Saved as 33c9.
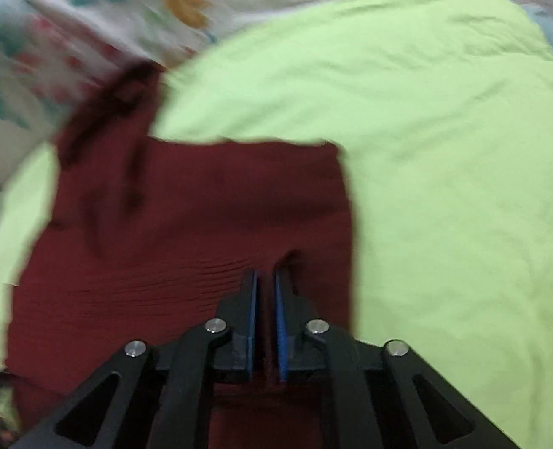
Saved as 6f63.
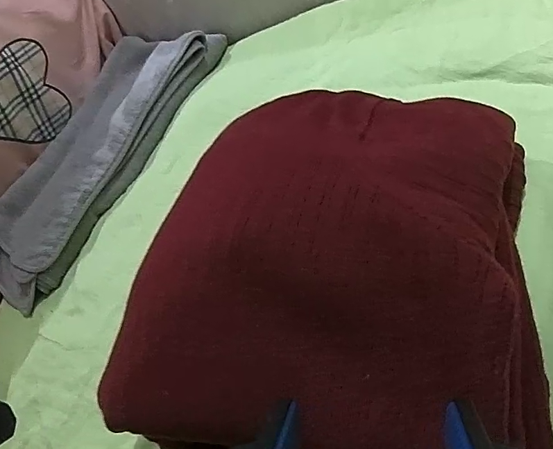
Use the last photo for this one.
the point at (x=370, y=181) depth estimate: 20.3cm
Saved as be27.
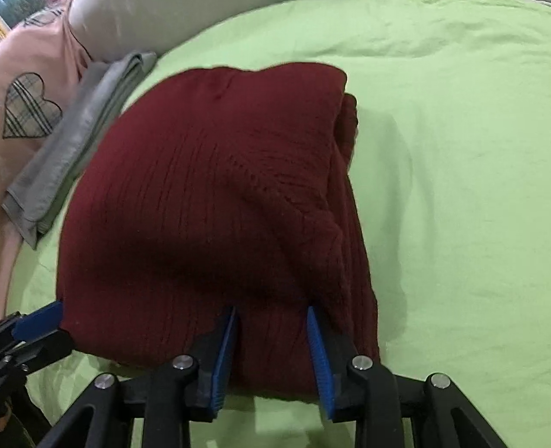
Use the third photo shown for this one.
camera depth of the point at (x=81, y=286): 13.1cm
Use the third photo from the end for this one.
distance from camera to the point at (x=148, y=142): 23.9cm
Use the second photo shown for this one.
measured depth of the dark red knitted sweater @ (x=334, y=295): 17.7cm
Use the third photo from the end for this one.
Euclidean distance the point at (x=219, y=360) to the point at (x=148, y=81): 35.6cm
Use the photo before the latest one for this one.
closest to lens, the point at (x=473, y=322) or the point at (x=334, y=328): the point at (x=473, y=322)
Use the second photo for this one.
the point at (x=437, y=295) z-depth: 15.5cm
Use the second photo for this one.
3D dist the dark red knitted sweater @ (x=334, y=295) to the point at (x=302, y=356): 2.9cm
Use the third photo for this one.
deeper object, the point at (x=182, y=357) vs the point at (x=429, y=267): the point at (x=429, y=267)
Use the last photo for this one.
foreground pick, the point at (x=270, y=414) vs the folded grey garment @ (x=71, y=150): the point at (x=270, y=414)
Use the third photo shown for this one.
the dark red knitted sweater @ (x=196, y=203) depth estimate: 11.8cm
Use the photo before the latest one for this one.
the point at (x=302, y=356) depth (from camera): 17.6cm
